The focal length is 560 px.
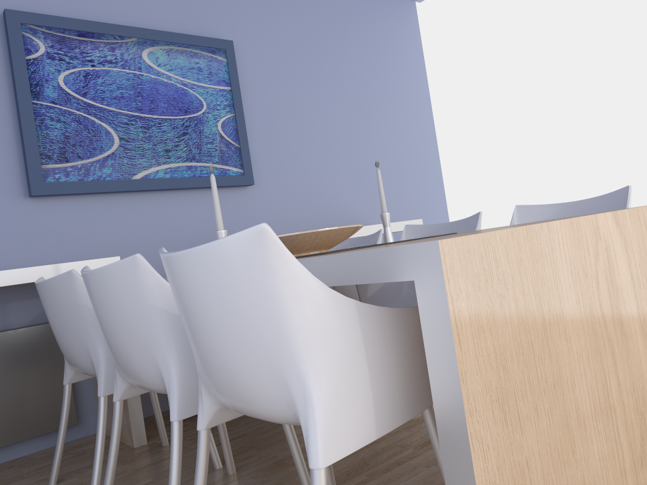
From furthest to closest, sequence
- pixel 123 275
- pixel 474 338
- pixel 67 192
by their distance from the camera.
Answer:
pixel 67 192, pixel 123 275, pixel 474 338

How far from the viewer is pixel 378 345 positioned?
3.49 feet

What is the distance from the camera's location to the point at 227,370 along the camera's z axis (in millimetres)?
1076

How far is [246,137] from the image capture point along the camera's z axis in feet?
11.3

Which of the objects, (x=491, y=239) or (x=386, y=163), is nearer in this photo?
(x=491, y=239)

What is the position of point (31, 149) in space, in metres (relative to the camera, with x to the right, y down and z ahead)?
(-1.39, -0.44, 2.67)

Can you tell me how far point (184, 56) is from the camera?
3.24m

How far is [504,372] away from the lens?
105 cm

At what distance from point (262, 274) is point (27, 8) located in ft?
8.51

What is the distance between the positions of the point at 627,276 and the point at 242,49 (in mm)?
2844

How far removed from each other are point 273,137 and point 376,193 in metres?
0.96

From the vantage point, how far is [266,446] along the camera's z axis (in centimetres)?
220

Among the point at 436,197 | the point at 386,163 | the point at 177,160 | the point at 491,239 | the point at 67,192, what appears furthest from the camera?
the point at 436,197

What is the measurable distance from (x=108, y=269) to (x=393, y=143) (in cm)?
326

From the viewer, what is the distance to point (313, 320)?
3.22ft

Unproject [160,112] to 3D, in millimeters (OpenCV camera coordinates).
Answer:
(-906, -724, 3109)

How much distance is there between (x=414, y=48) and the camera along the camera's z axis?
15.3 feet

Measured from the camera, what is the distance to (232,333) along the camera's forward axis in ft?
3.37

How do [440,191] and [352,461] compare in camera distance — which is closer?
[352,461]

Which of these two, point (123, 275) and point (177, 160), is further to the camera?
point (177, 160)

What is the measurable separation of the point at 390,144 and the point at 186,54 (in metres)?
1.76

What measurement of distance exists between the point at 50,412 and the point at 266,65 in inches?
94.7

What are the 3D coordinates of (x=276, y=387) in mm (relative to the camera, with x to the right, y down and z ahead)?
(-85, 261, 1009)
